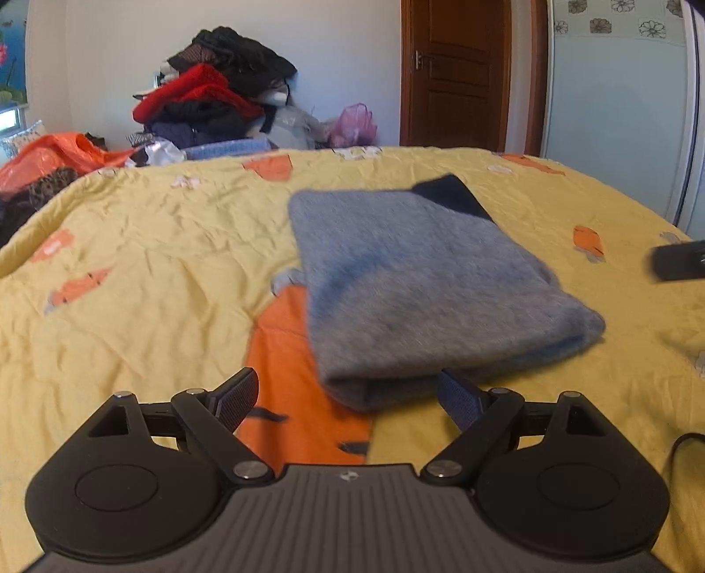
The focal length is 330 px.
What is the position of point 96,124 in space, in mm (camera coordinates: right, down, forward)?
(-1958, -1325, 1753)

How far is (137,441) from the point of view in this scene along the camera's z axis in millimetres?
60

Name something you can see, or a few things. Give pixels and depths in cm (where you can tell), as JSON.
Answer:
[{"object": "pale wardrobe", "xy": [617, 102]}, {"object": "folded grey knit garment", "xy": [423, 282], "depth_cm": 20.3}, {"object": "orange bag", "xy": [53, 157]}, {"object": "brown door", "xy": [456, 75], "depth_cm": 192.7}, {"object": "yellow bedspread", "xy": [154, 273], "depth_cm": 27.1}]

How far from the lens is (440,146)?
222.4 cm

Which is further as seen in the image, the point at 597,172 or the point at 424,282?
the point at 597,172

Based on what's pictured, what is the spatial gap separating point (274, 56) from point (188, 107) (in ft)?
2.760

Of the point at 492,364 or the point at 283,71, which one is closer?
the point at 492,364

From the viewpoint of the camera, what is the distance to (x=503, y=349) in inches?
6.60

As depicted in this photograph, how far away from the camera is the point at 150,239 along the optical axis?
330 mm

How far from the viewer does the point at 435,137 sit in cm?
217.9

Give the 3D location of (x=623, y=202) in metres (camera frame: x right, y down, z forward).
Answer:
(0.557, -0.184, 0.472)

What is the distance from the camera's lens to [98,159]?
0.656 m

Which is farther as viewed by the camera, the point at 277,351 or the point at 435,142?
the point at 435,142

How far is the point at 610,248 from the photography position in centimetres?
31.4

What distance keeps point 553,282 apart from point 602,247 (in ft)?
0.615

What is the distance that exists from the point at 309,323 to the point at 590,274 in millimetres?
282

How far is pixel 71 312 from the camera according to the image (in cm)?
22.3

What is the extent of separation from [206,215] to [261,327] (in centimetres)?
24.0
